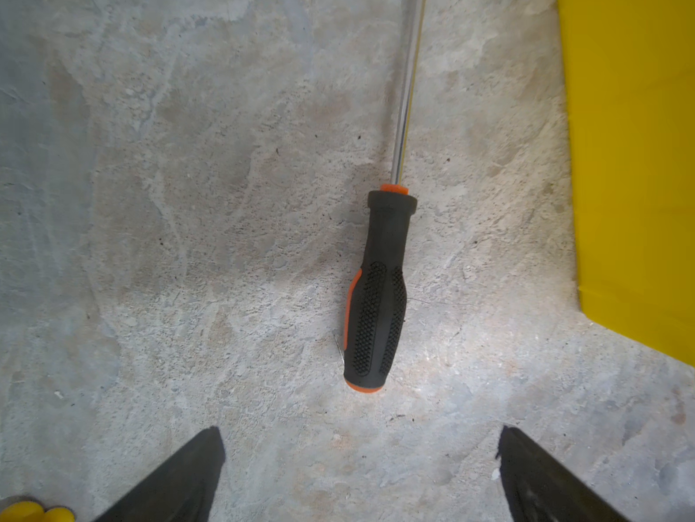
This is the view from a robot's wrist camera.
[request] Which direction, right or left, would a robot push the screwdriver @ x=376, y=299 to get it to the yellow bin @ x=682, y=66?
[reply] right
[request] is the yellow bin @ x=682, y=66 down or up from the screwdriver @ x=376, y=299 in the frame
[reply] up
